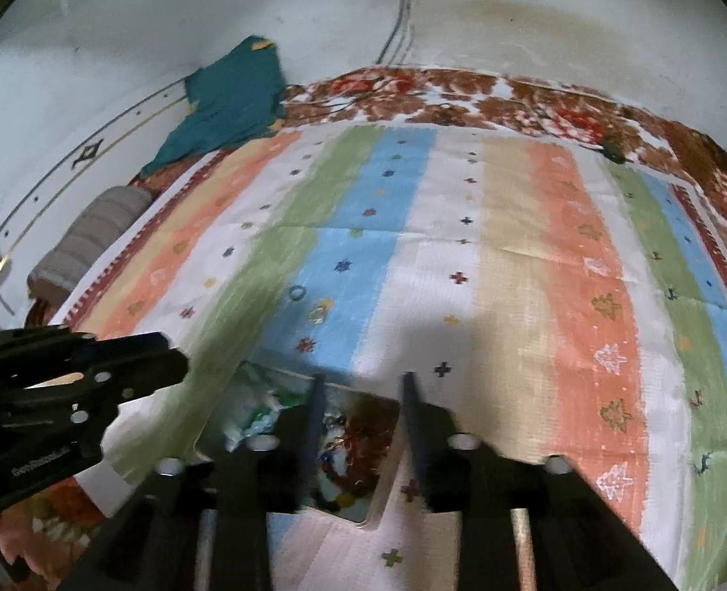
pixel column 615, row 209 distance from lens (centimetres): 40
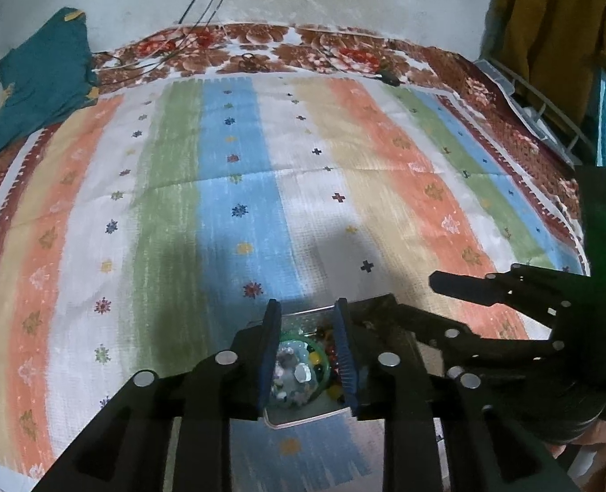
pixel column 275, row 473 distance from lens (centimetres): 18
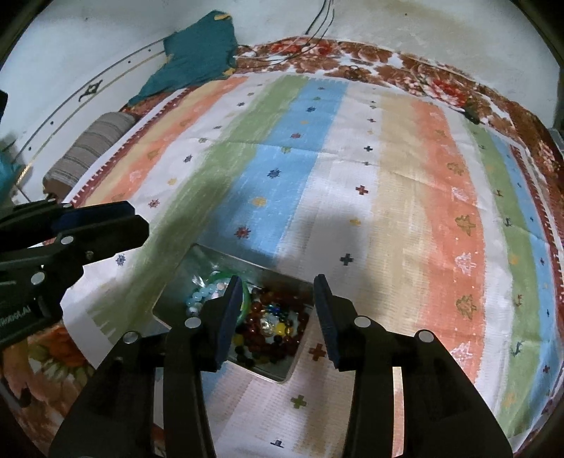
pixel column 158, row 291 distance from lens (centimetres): 25
